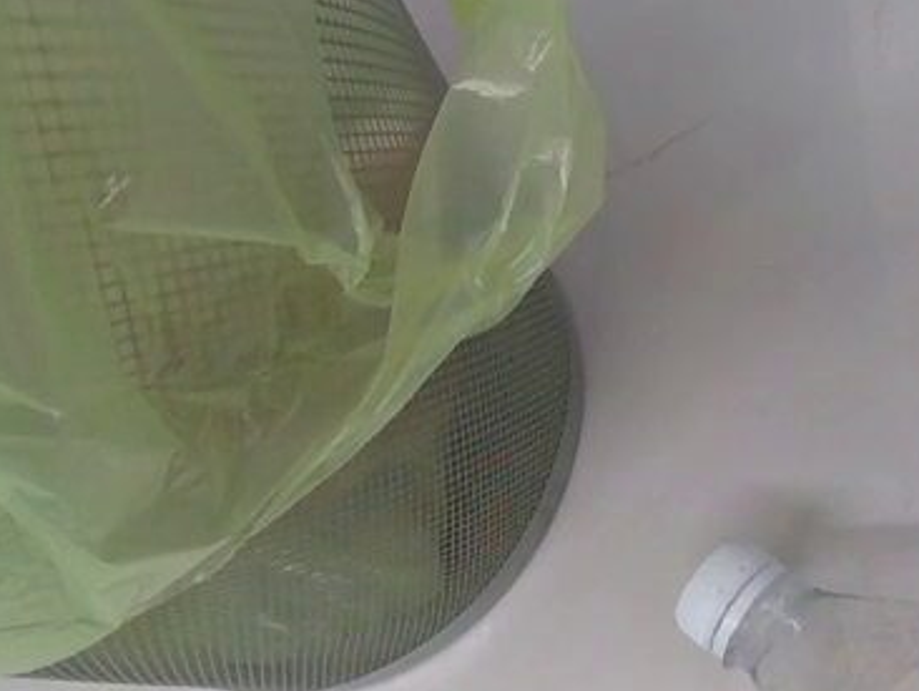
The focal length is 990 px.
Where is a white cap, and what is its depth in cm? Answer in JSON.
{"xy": [736, 571], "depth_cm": 26.6}
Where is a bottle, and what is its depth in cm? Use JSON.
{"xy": [882, 689], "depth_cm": 23.0}
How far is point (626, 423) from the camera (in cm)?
34.2
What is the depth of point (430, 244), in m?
0.18
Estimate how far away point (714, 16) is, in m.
0.38
